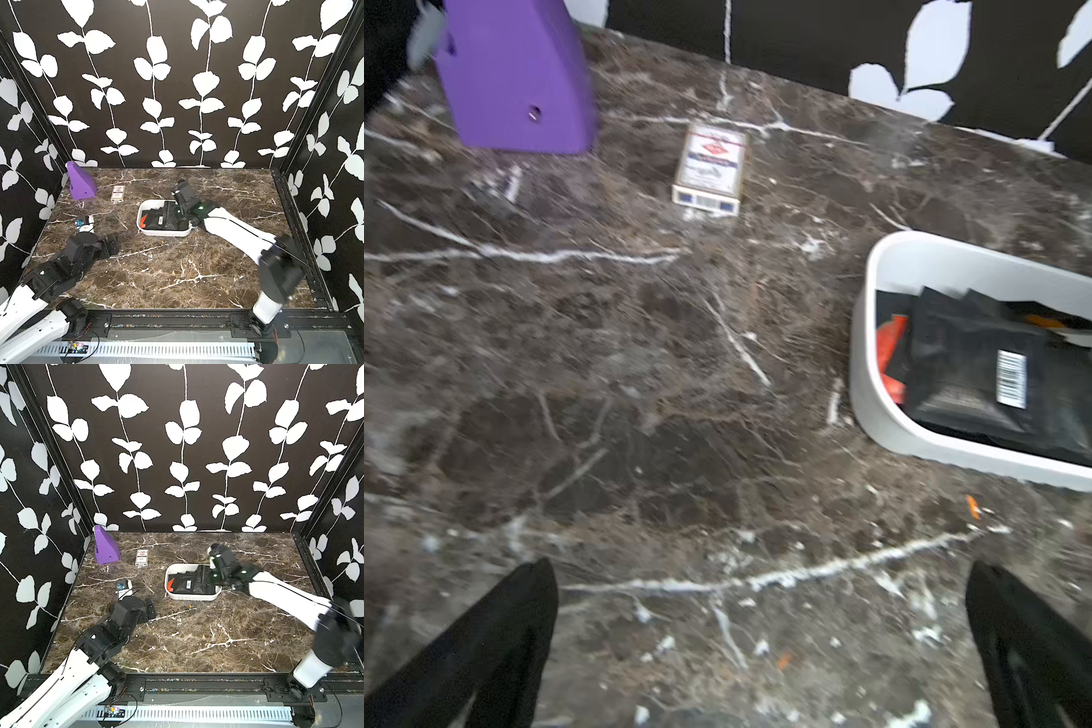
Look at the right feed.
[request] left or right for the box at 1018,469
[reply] right
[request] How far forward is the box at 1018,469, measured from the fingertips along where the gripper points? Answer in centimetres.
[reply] 15.0
